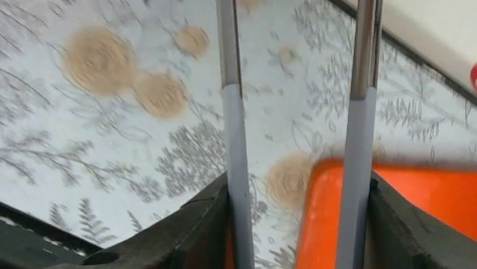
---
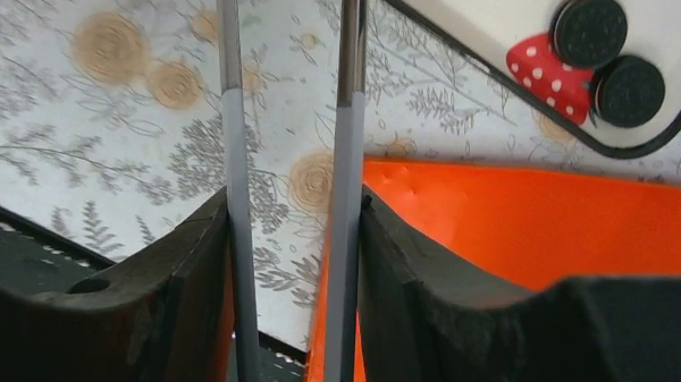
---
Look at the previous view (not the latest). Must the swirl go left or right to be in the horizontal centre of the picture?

Right

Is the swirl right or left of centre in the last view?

Left

